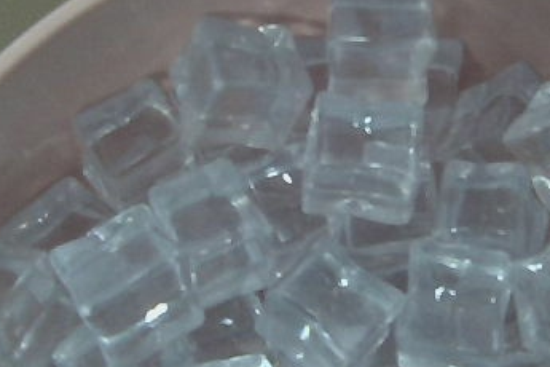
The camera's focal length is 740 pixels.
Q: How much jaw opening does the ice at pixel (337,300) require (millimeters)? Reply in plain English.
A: To grasp the ice at pixel (337,300), the gripper must open about 26 millimeters.
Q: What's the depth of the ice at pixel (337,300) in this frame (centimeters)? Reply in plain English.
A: From the viewpoint of this photo, the ice at pixel (337,300) is 16.5 centimeters away.
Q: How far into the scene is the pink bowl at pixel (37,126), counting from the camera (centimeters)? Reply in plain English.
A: The distance from the camera to the pink bowl at pixel (37,126) is 15.8 centimeters.
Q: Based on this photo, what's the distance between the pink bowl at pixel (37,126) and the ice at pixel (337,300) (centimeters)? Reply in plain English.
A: Going straight from the pink bowl at pixel (37,126) to the ice at pixel (337,300) covers 7.5 centimeters.
